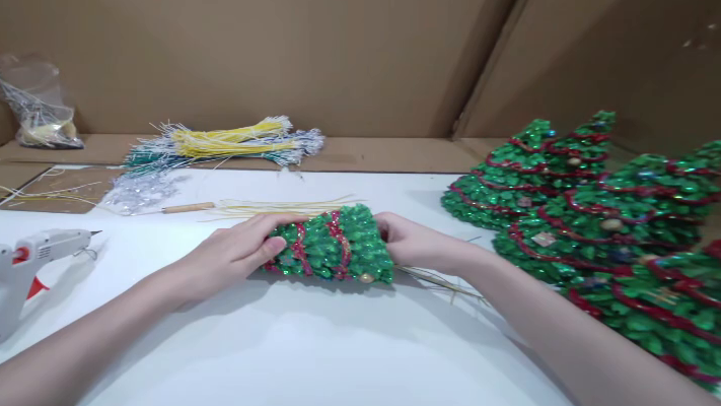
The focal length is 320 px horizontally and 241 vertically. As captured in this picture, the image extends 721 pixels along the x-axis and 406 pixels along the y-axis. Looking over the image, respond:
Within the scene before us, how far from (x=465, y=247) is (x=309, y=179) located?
0.273 metres

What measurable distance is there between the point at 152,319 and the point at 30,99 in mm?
667

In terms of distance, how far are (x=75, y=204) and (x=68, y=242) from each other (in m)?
0.167

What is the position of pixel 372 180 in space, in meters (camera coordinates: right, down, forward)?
(0.016, -0.048, 0.550)

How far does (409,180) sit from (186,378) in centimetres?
44.9

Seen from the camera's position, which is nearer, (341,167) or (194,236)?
(194,236)

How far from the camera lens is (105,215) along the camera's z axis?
355 mm

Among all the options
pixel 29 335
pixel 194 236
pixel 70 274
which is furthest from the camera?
pixel 194 236

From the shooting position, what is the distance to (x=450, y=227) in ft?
1.577

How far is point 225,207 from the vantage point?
1.369 ft

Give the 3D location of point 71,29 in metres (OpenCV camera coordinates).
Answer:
(-0.491, -0.408, 0.382)

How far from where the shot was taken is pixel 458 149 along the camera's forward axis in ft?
2.317

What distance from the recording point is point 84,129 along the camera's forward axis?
54.6 cm

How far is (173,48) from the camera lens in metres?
0.475

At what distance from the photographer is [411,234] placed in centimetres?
32.8

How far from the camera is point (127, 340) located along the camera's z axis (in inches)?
8.33

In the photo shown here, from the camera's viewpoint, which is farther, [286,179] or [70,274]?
[286,179]

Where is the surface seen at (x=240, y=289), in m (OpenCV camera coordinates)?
(-0.117, 0.116, 0.316)

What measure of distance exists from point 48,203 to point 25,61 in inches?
16.32

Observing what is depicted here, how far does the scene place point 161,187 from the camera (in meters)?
0.423

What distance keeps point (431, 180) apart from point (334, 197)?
0.567 ft

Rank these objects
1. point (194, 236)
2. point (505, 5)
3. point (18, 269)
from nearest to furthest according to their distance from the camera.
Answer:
point (18, 269) < point (194, 236) < point (505, 5)
